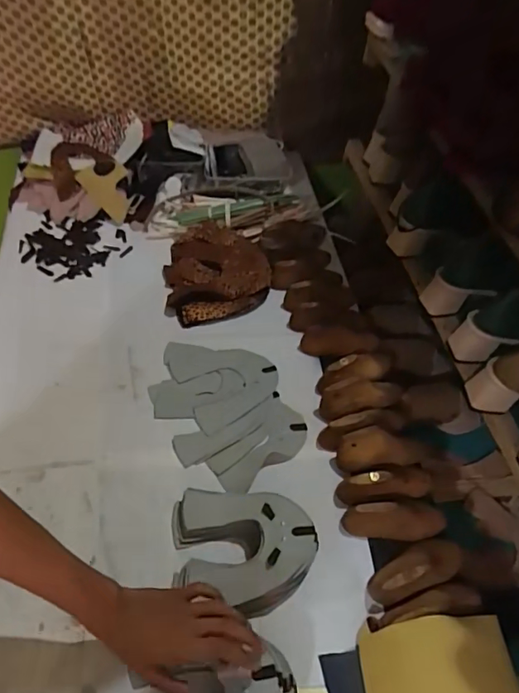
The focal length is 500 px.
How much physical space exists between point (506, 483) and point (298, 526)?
0.501m

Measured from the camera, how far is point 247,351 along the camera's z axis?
88.2cm

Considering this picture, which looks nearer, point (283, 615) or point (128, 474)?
point (283, 615)

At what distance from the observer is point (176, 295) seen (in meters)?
0.942

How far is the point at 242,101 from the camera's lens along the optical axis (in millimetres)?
1256

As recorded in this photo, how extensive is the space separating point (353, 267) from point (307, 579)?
71.6 centimetres

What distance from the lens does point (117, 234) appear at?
106.3 centimetres

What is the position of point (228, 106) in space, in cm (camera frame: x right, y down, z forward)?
(-8.8, -57.5, 125.8)

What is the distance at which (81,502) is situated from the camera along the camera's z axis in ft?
2.158

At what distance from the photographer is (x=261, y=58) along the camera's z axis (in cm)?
120.5

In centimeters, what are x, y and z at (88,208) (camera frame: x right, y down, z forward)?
(-38.1, -29.8, 107.3)

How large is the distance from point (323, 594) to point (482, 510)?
397mm

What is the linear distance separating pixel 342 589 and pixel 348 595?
10mm

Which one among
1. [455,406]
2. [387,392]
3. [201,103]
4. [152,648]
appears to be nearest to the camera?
[152,648]

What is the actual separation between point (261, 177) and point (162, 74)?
325 millimetres

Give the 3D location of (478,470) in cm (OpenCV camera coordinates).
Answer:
(38.5, 22.9, 93.7)

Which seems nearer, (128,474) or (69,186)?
(128,474)

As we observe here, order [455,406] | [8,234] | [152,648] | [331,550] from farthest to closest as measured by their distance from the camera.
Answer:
[8,234], [455,406], [331,550], [152,648]

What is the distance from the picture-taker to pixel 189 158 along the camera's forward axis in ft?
3.797

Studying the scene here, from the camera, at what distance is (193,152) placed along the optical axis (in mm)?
1157

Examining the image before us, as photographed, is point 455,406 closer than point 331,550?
No

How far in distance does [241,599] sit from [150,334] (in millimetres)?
485

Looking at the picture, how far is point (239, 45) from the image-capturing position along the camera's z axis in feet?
3.852
